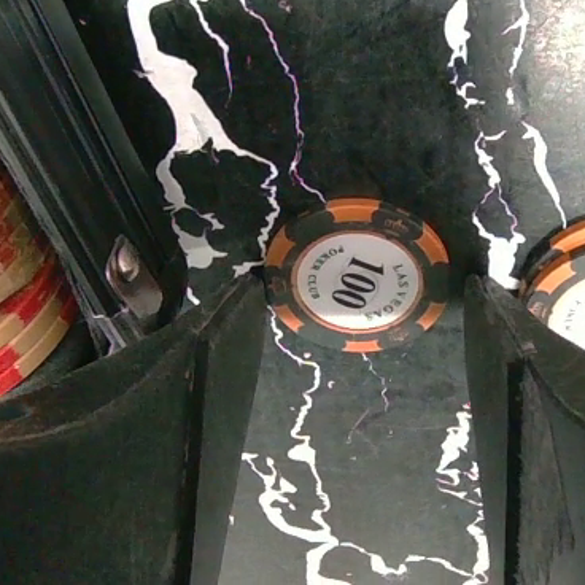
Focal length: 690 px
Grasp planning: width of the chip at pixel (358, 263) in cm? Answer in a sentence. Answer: That'd be about 3.8 cm.
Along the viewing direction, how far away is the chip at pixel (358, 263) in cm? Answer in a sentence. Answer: It's roughly 14.2 cm from the lens.
